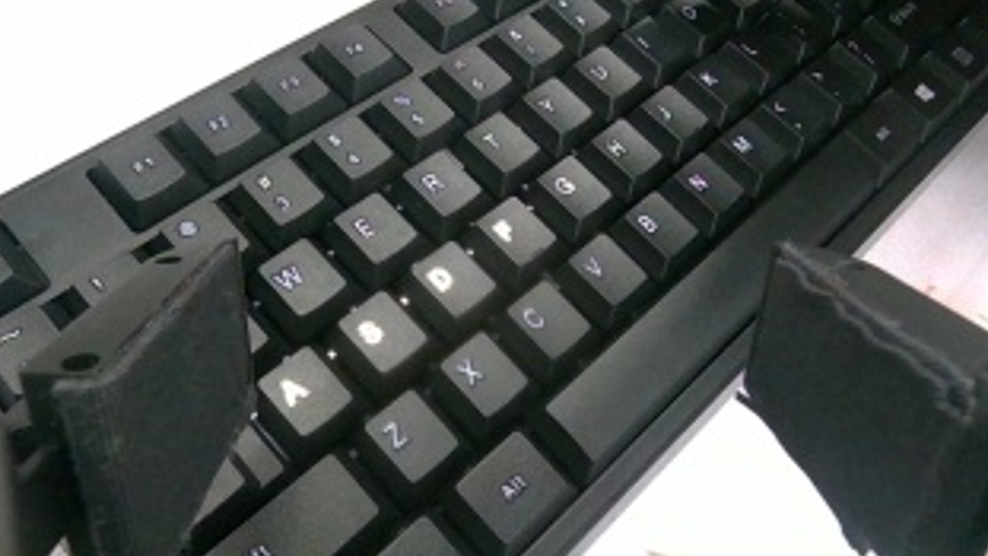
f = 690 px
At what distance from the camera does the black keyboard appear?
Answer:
153 mm
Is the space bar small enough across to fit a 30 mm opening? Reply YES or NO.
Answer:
YES
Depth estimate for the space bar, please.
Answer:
138 mm
